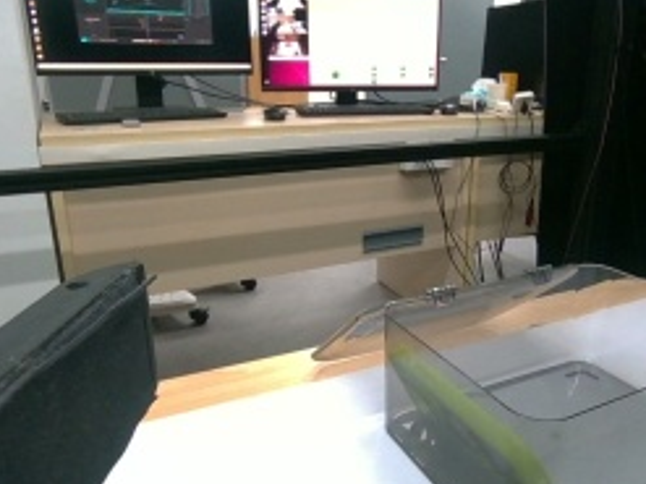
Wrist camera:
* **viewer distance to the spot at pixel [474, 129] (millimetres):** 1701
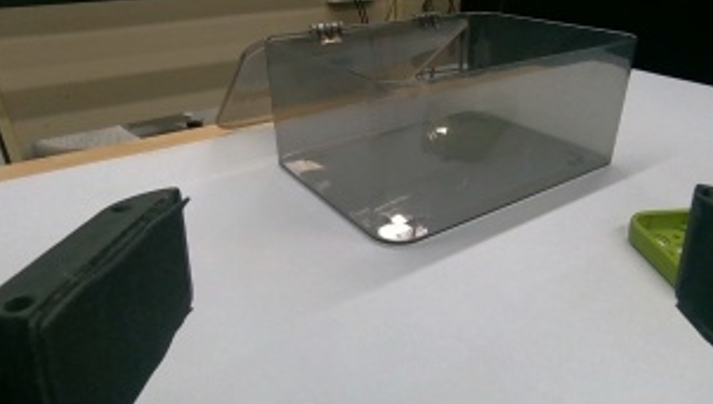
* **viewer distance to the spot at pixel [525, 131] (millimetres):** 319
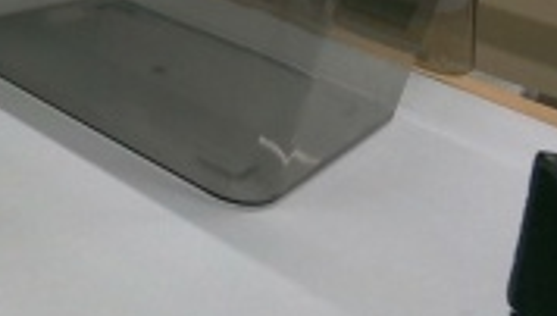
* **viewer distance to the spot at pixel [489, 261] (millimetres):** 292
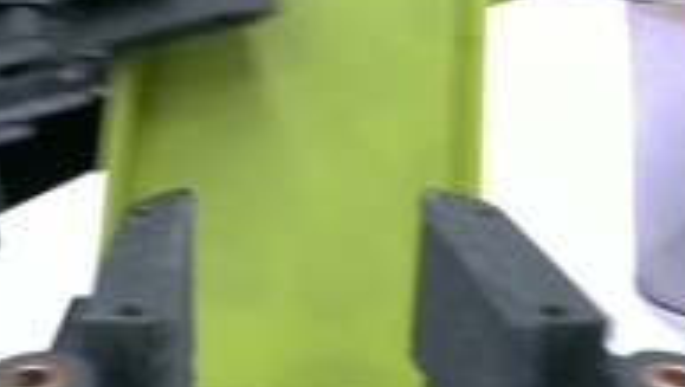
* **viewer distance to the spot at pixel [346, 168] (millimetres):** 158
